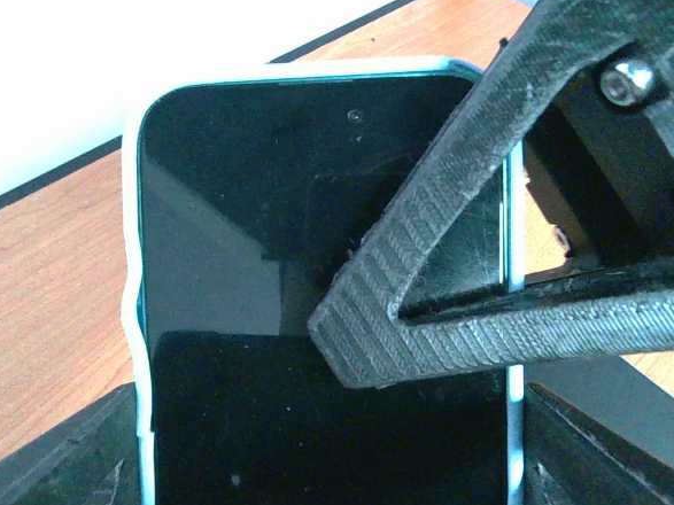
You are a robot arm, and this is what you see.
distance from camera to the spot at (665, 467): 0.062 m
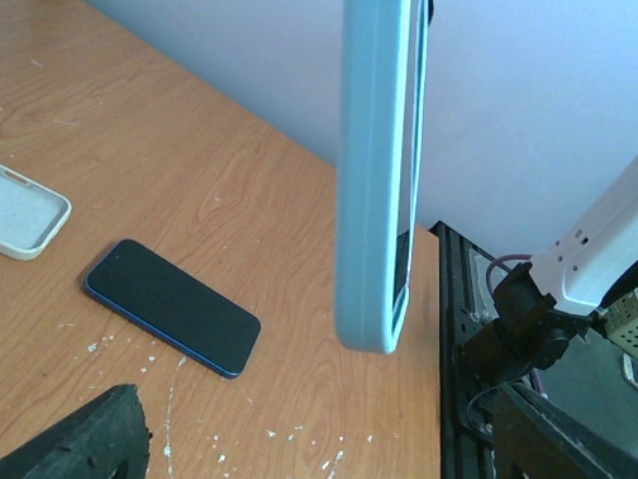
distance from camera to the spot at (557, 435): 0.072 m
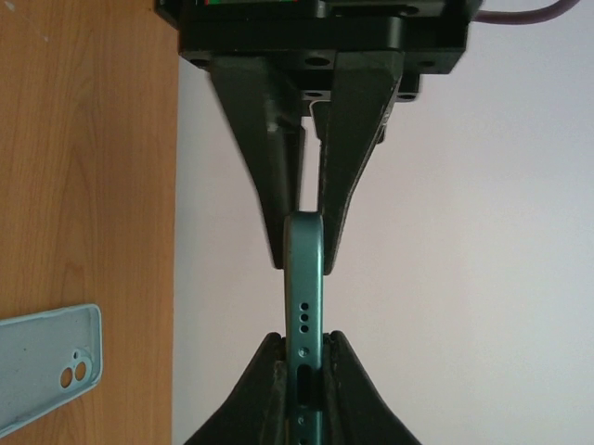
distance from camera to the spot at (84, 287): 0.339 m
